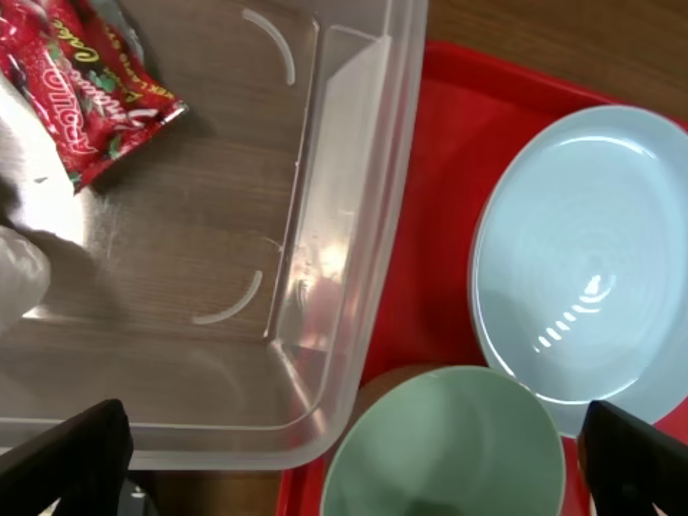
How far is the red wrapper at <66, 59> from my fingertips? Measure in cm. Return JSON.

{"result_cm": 16.3}

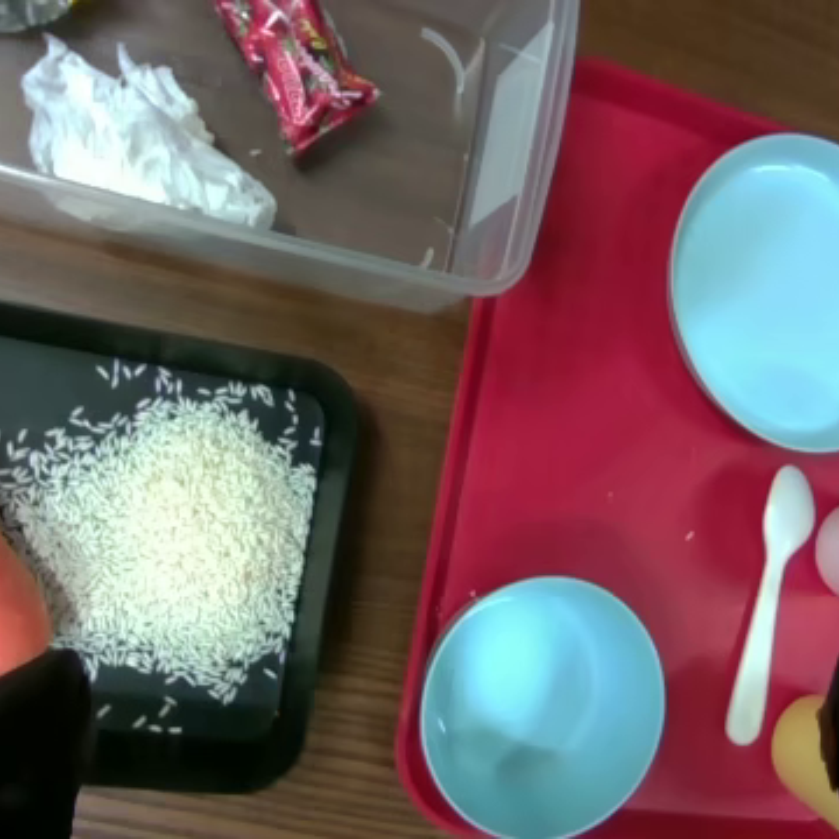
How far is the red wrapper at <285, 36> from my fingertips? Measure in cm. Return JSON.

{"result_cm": 34.2}

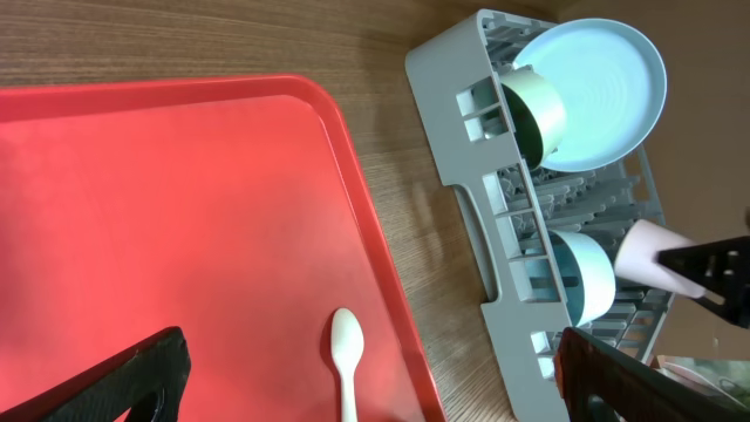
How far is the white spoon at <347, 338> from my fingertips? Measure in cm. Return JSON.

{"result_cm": 24.0}

